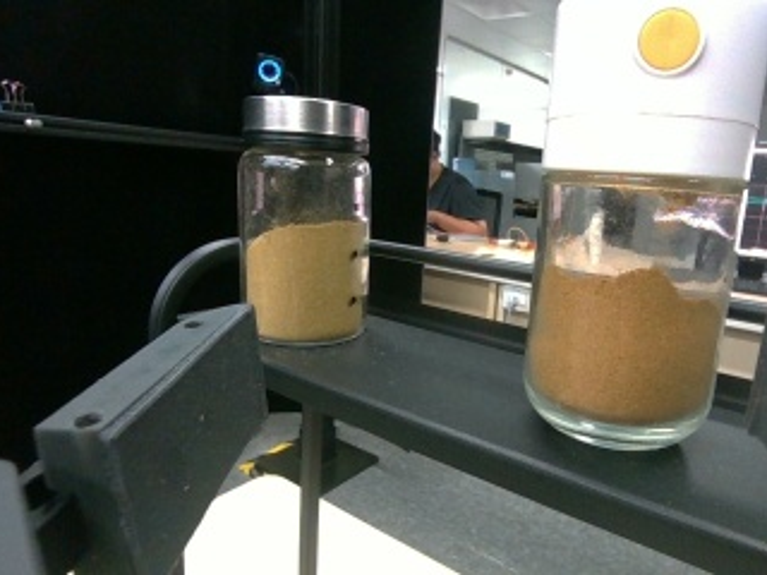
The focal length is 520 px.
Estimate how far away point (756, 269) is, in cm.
140.8
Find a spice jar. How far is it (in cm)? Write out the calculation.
Location: (305, 171)
Edges: (304, 99), (304, 343)
Apparent size = 343 - 99 = 244 px
Actual size: about 10.2 cm
Depth = focal length * actual size / apparent size = 520 * 10.2 / 244 = 21.7 cm
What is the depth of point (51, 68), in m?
0.952
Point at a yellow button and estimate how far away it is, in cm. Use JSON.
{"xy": [669, 34], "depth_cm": 13.4}
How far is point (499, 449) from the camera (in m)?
0.157
